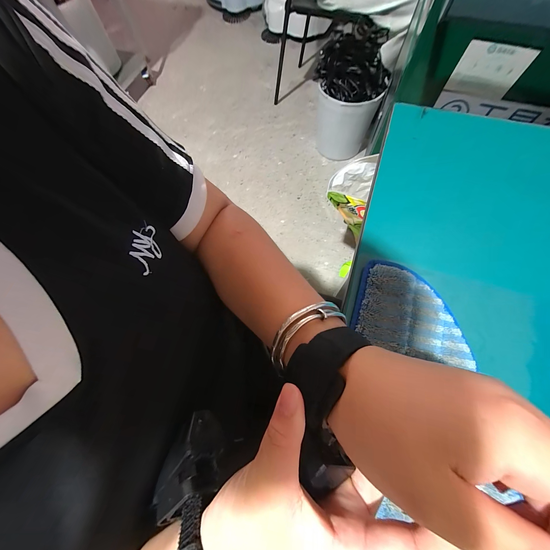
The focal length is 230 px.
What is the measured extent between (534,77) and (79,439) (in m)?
0.76

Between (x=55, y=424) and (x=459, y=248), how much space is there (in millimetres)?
701

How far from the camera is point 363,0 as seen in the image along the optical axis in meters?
0.90

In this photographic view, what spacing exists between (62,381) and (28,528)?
6.7 cm

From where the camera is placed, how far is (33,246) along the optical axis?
0.400 ft

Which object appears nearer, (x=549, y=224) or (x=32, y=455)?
(x=32, y=455)

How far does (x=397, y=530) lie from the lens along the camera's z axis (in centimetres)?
11.3

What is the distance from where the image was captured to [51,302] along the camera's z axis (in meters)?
0.13

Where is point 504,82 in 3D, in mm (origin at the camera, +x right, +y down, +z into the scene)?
(409, -344, 417)

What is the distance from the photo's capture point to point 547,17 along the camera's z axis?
30.0 cm

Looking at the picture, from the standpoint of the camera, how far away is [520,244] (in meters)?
0.47

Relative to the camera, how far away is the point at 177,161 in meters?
0.20

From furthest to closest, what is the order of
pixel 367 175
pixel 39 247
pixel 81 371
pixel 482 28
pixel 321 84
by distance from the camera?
pixel 321 84 > pixel 367 175 > pixel 482 28 > pixel 81 371 > pixel 39 247

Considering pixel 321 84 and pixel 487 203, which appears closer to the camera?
pixel 487 203

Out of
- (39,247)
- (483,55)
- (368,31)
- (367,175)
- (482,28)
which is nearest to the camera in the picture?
(39,247)

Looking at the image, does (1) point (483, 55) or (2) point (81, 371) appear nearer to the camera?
(2) point (81, 371)

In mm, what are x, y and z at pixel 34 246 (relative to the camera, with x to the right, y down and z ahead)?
(-126, -15, 122)

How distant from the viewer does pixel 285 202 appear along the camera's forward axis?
119.6 centimetres

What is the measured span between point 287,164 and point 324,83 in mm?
373

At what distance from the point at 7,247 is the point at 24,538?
0.14 m

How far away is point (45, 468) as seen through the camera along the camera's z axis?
0.13m

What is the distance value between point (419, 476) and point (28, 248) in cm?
20.5

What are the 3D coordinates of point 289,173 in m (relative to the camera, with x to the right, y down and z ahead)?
(0.077, -0.530, 1.224)
